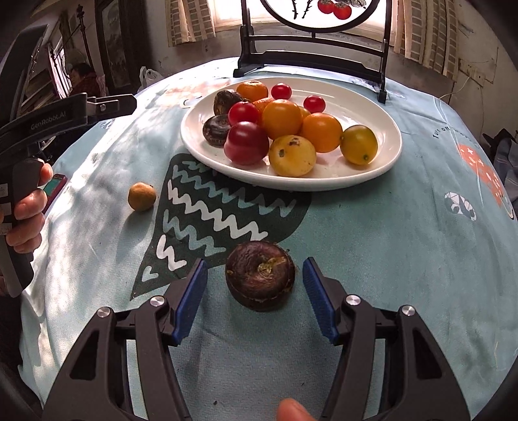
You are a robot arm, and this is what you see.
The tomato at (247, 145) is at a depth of 0.161m.
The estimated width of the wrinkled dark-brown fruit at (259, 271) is 0.040m.
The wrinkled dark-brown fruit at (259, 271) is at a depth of 0.109m.
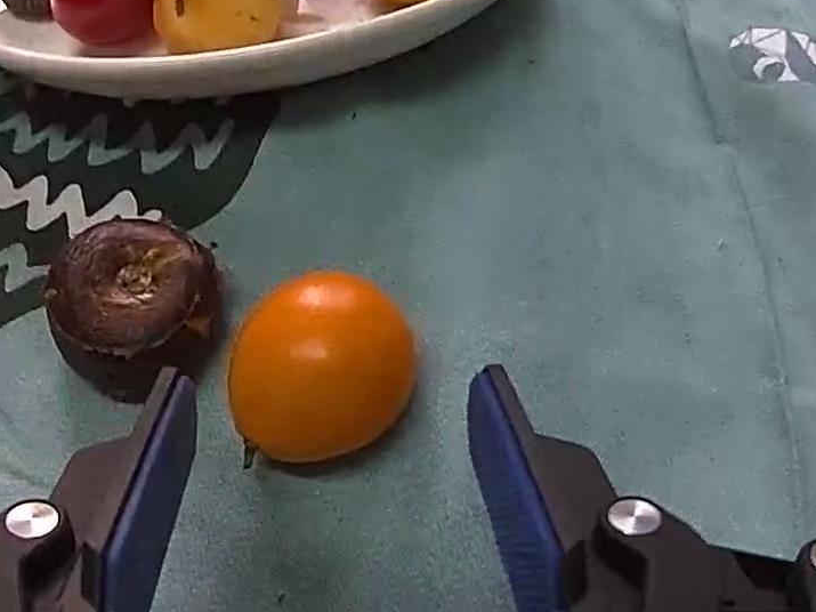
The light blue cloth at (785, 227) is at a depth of 0.163m.
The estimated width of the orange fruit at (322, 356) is 0.037m.
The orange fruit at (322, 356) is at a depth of 0.126m.
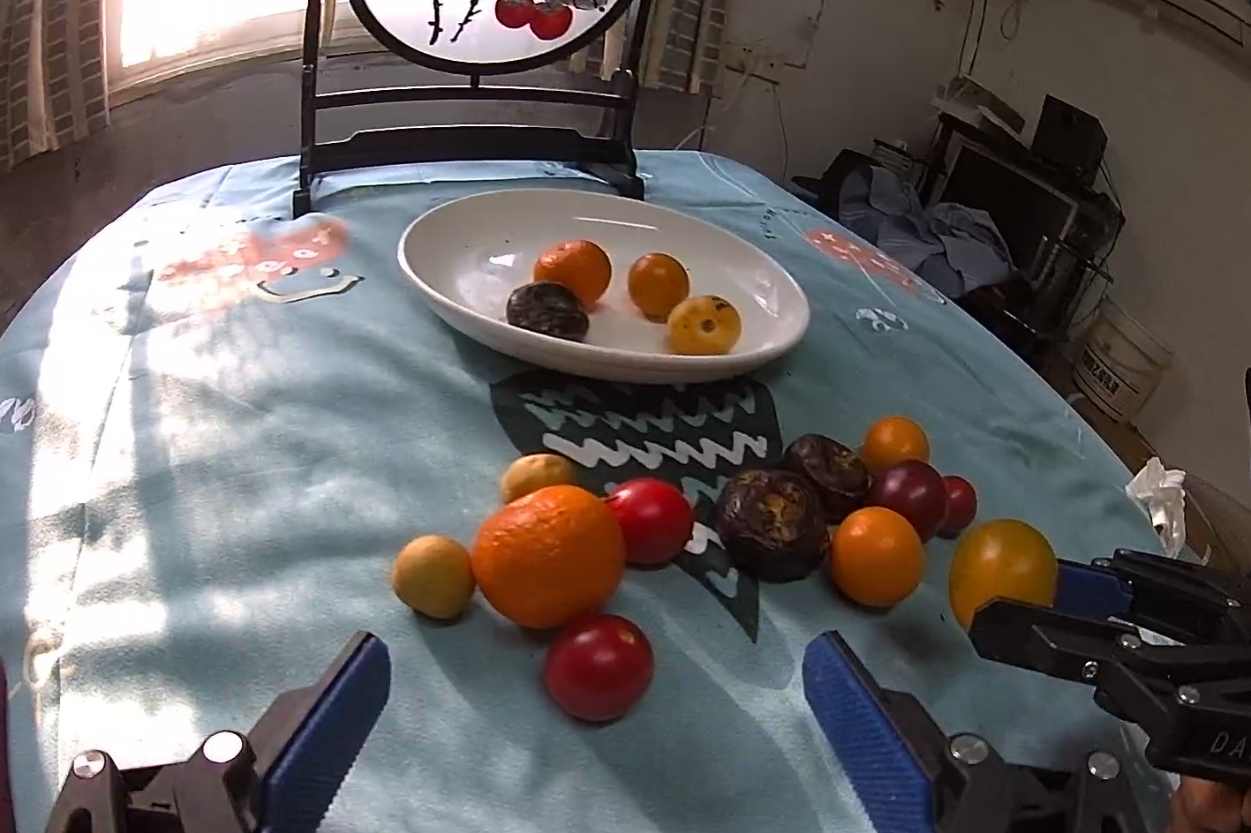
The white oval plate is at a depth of 0.343m.
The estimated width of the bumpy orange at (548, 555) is 0.044m.
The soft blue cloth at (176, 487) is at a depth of 0.175m.
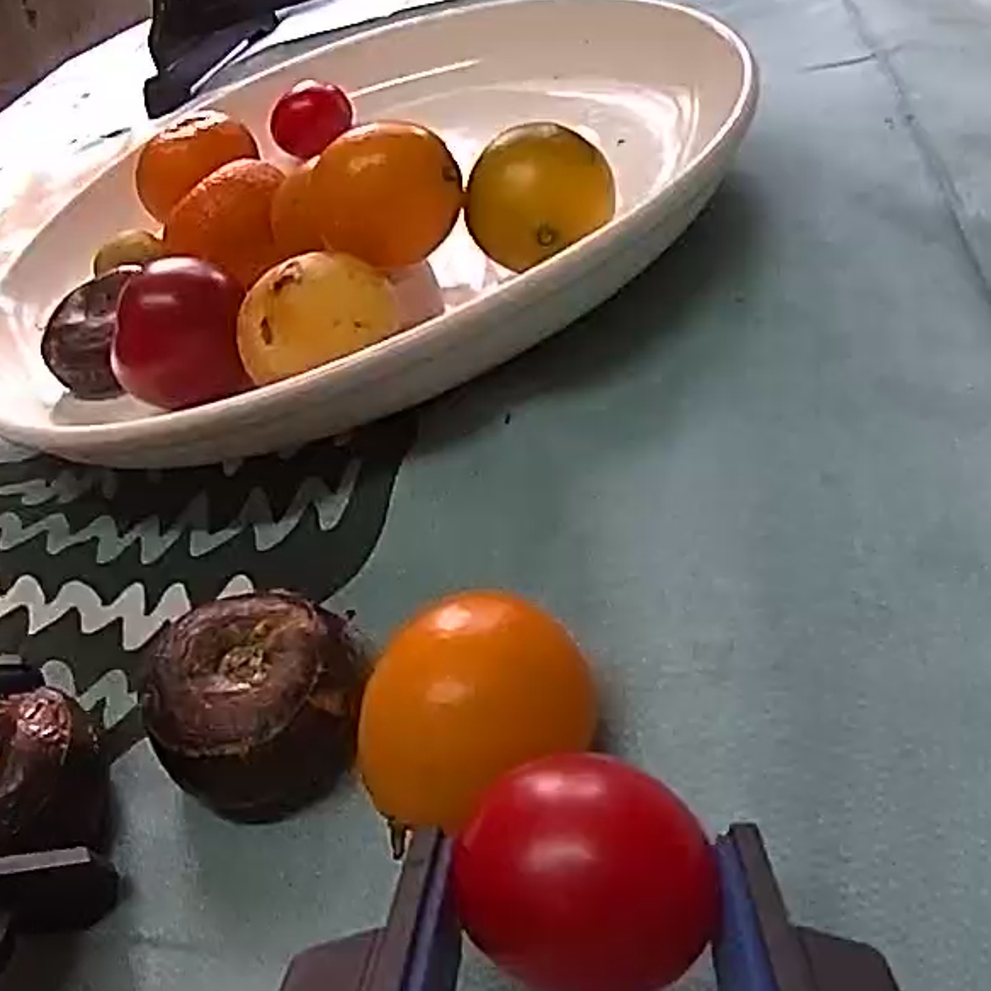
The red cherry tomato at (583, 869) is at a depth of 0.108m.
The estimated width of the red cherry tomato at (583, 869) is 0.030m.
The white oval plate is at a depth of 0.314m.
